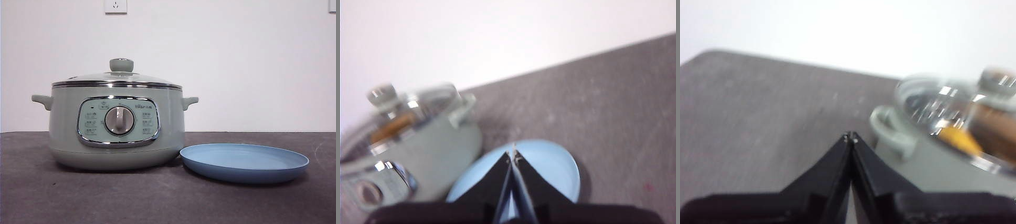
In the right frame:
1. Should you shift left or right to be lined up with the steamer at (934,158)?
Right.
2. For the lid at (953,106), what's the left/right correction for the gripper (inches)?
6.7 inches right.
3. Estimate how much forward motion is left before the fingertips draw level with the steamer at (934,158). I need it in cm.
12.1 centimetres.
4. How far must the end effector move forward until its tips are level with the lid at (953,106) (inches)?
11.4 inches.
